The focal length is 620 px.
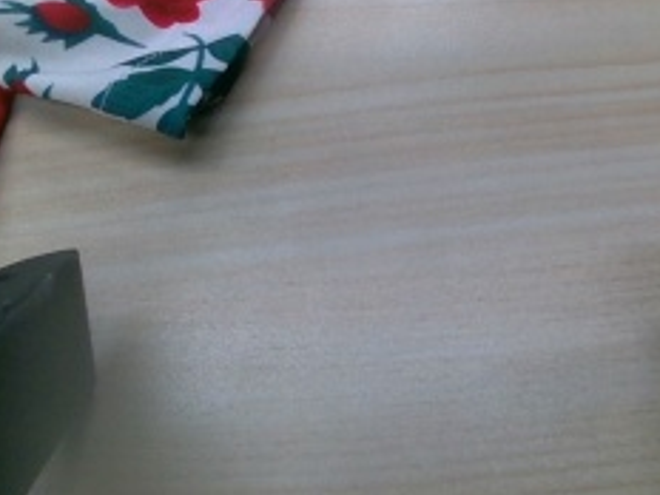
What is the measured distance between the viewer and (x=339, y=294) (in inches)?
4.04

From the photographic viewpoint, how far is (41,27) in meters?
0.116

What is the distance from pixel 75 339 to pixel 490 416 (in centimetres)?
6.0

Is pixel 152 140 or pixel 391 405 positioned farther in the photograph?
pixel 152 140

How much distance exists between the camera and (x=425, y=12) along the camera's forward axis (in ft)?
0.428

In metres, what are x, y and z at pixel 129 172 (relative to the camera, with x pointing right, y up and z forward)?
(-0.037, 0.014, 0.113)

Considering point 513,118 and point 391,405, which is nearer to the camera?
point 391,405

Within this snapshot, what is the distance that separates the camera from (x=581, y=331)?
0.099m

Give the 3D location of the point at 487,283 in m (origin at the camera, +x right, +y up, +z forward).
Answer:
(0.026, -0.006, 0.103)

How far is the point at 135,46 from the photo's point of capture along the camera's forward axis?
118mm

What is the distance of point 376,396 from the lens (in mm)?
95

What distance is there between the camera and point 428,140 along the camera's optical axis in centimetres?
11.6

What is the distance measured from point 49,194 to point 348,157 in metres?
0.055

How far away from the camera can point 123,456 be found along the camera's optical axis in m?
0.092

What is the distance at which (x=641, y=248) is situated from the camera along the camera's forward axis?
0.106 m

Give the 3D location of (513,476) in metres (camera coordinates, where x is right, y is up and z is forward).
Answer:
(0.027, -0.033, 0.090)

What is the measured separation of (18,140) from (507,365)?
9.7 centimetres

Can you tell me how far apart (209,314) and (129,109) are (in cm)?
3.9

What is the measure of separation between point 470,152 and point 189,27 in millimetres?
61

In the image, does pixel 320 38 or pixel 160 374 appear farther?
pixel 320 38

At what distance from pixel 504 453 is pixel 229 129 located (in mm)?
74
